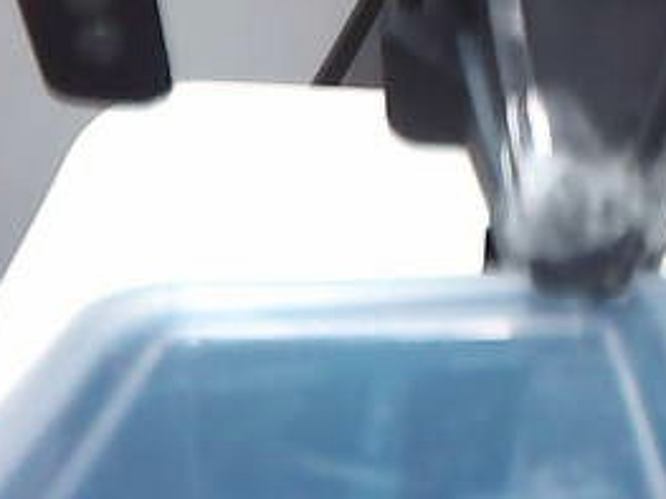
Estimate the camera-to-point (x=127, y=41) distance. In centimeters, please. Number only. 21.6
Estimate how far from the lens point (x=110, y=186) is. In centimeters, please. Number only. 61.7
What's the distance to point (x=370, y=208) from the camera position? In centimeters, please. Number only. 56.7
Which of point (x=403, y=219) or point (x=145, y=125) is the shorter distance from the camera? point (x=403, y=219)
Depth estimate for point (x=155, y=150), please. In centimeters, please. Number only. 63.3
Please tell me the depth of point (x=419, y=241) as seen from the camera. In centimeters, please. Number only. 54.4
